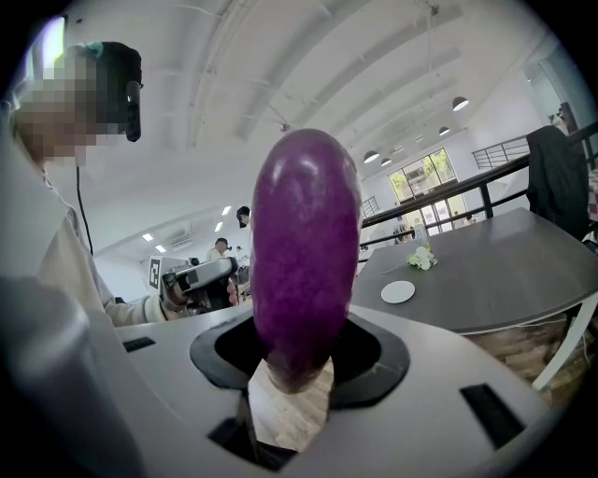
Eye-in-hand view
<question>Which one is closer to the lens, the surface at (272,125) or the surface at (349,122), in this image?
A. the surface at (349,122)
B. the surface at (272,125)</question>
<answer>B. the surface at (272,125)</answer>
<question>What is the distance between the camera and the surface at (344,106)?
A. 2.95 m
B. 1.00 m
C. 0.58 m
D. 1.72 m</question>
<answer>A. 2.95 m</answer>
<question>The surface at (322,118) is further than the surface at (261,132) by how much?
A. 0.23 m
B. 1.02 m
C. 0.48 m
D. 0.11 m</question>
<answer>C. 0.48 m</answer>
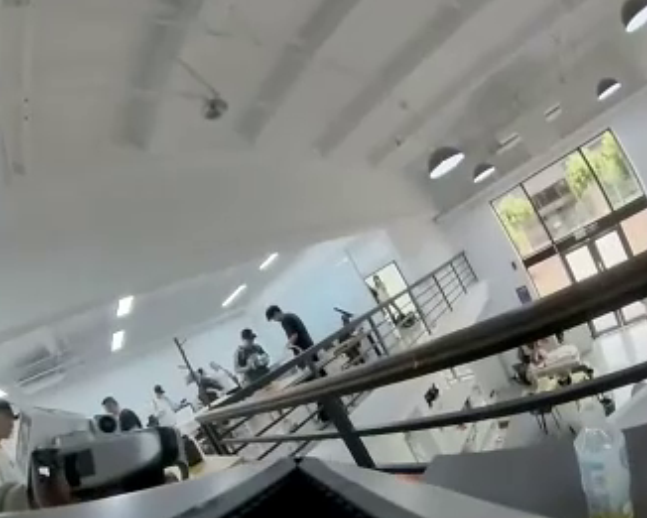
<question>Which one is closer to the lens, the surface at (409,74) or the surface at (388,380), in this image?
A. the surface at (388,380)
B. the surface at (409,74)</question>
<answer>A. the surface at (388,380)</answer>
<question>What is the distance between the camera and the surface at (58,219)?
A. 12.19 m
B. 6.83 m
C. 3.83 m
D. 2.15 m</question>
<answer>D. 2.15 m</answer>
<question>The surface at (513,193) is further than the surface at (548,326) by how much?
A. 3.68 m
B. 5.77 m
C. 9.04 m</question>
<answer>B. 5.77 m</answer>
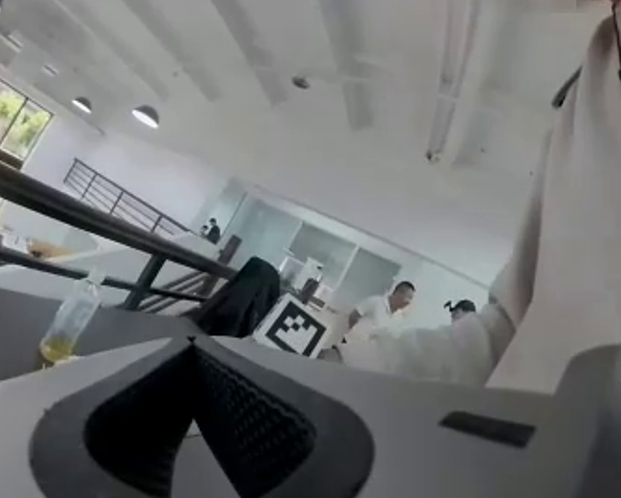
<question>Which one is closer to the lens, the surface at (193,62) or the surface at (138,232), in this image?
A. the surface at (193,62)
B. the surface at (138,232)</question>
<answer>B. the surface at (138,232)</answer>
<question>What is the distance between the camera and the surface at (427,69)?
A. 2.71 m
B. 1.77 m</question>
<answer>A. 2.71 m</answer>
